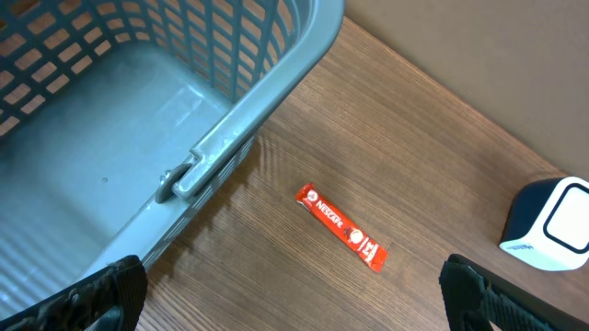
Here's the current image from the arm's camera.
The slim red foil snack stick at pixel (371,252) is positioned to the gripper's right.
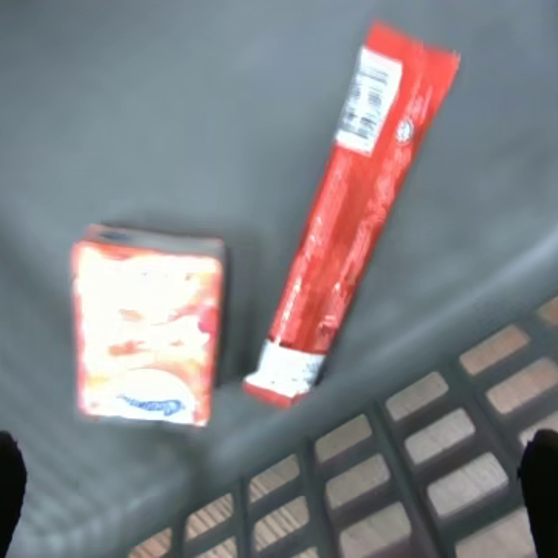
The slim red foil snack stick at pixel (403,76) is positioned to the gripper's right.
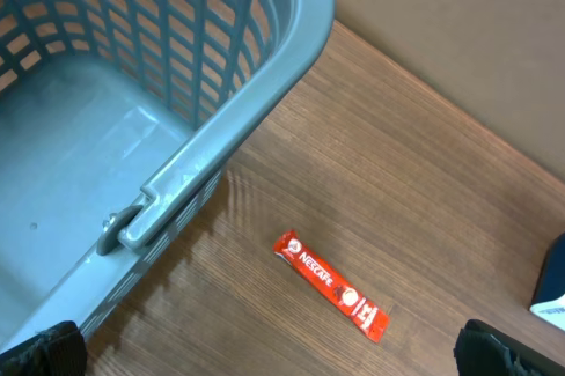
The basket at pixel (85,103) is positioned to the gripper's left.
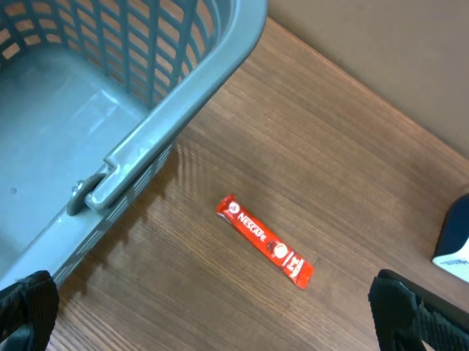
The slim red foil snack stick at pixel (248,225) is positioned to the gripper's right.
